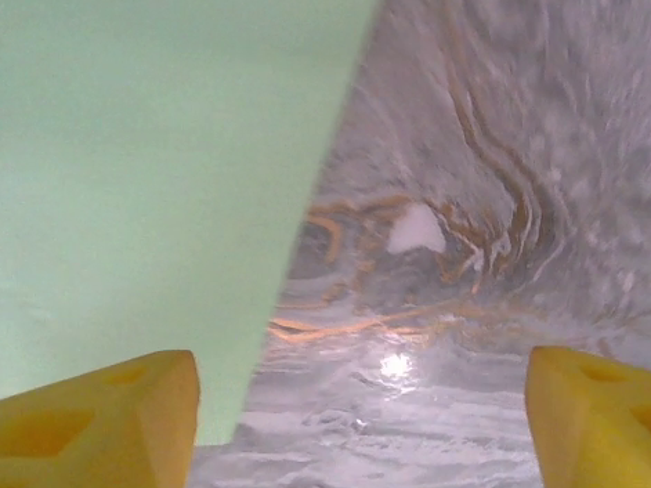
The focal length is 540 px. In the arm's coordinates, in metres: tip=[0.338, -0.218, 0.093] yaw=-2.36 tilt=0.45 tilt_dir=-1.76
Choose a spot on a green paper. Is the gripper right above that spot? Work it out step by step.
Green paper: at (126, 119)
Spot straight below the gripper: (264, 244)
Error right in the picture ≈ -0.036 m
Error up in the picture ≈ 0.039 m
Picture right, in the arm's axes = (cos(yaw), sin(yaw)) = (cos(-2.36), sin(-2.36)) = (-0.710, -0.704)
Picture up, in the arm's axes = (-sin(yaw), cos(yaw)) = (0.704, -0.710)
Move = error right × picture right + error up × picture up = -0.036 × (-0.710, -0.704) + 0.039 × (0.704, -0.710) = (0.053, -0.002) m
New position = tip + move = (0.338, -0.218) + (0.053, -0.002) = (0.391, -0.220) m
Length of the move = √(0.053² + (-0.002)²) = 0.053 m
Lined up (within 0.02 m)? 0.053 ≥ 0.02, so no
